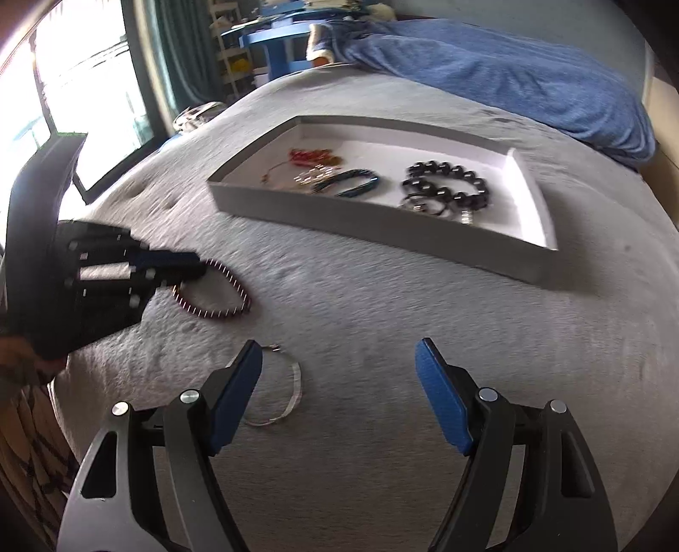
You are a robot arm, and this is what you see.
The spot at pixel (x=487, y=200): more than 300 millimetres from the lens or not? Reply YES or NO. NO
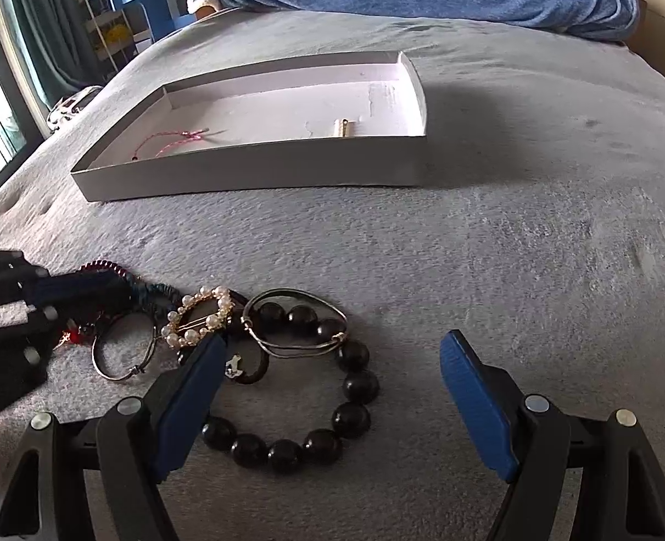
The spot at pixel (x=327, y=155): more than 100 millimetres from the lens or not? Reply YES or NO. YES
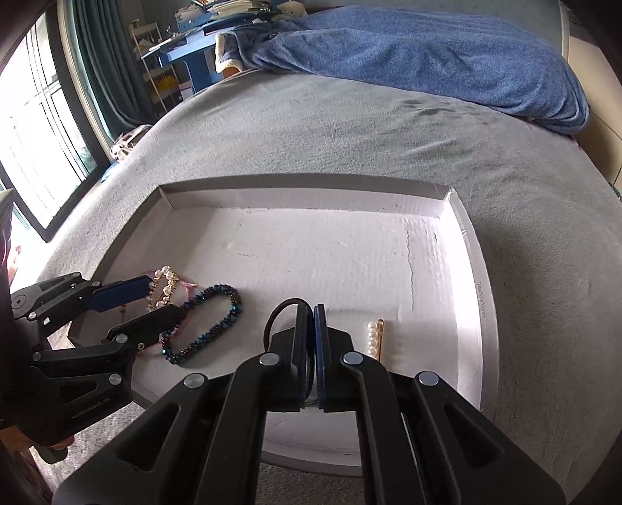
The spot at pixel (x=455, y=293): more than 80 millimetres from the lens or not? Reply YES or NO. YES
